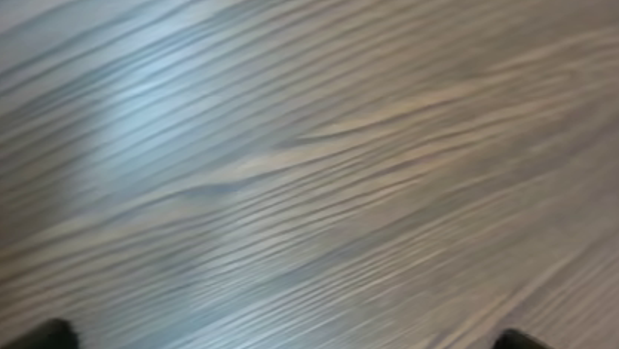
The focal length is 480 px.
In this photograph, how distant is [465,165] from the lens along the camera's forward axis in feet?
1.11

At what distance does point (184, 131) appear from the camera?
254 millimetres

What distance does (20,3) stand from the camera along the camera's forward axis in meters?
0.22

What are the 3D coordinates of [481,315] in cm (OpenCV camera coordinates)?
(12.6, 10.3, 35.8)

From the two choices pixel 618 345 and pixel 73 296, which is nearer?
pixel 73 296

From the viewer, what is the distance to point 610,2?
15.17 inches

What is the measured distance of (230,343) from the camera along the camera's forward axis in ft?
0.91

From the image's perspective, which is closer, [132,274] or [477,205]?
[132,274]

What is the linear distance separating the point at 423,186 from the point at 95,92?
8.22 inches

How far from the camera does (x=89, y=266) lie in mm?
240

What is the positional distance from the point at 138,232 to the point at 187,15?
0.12 m

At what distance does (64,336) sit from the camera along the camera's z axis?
8.8 centimetres

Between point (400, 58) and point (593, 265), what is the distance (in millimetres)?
250

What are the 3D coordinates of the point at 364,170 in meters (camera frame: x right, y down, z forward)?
(0.034, -0.003, 0.304)

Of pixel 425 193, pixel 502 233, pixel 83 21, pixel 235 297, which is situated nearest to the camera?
pixel 83 21

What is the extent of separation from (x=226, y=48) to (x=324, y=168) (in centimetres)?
9.0

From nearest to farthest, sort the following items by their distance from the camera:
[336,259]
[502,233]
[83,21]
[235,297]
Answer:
1. [83,21]
2. [235,297]
3. [336,259]
4. [502,233]

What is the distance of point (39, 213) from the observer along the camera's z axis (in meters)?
0.23

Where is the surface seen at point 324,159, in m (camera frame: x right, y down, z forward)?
(0.009, -0.009, 0.291)

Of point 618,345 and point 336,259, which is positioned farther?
point 618,345

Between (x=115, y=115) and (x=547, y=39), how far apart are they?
306mm

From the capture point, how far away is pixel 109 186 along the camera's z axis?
24.0cm

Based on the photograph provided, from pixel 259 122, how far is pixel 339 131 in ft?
0.17
